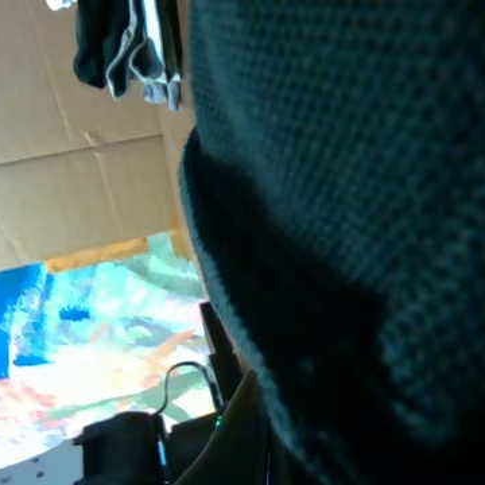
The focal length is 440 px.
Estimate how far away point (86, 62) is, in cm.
41.0
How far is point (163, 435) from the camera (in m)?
0.457
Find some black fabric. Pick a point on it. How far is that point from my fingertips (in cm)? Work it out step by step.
Where the fingertips would meet: pixel (268, 401), depth ≈ 9.5 cm
Black fabric: pixel (99, 33), depth ≈ 39.5 cm
Forward = object depth - fingertip depth = 39.5 - 9.5 = 30.0 cm
Right of the fingertips ≈ -15.5 cm
Down from the fingertips ≈ -22.4 cm
Straight-line distance = √(forward² + right² + down²) = √(30.0² + (-15.5)² + (-22.4)²) = 40.5 cm
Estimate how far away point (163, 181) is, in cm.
90.9
